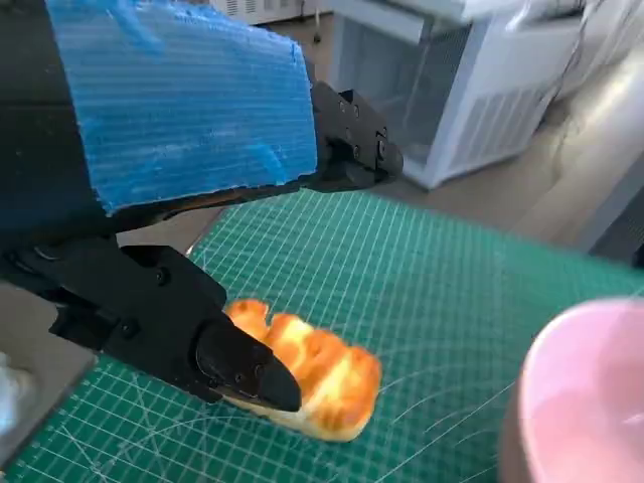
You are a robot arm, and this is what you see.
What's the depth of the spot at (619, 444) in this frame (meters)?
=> 0.232
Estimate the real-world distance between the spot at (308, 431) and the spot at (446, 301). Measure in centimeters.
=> 16.5
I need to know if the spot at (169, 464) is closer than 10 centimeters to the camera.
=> nope
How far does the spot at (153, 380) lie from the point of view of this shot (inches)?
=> 10.1
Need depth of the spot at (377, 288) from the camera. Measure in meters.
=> 0.330
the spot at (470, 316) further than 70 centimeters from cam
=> nope
